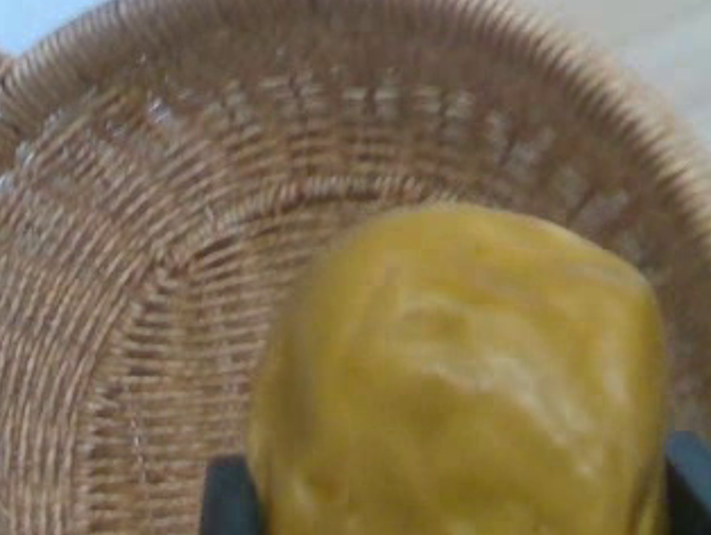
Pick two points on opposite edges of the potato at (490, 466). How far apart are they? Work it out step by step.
Physical span ≈ 4.9 cm
Endpoints: (250, 466), (664, 466)
Span in the image = 664 − 250 = 414 px
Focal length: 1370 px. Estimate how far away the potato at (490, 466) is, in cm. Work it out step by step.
Depth = focal length × physical span ÷ span in the image = 1370 × 4.9 ÷ 414 = 16.2 cm
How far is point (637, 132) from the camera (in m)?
0.293
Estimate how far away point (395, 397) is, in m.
0.156
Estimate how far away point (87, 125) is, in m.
0.391
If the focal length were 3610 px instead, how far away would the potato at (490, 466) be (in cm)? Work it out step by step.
Depth = focal length × physical span ÷ span in the image = 3610 × 4.9 ÷ 414 = 42.7 cm
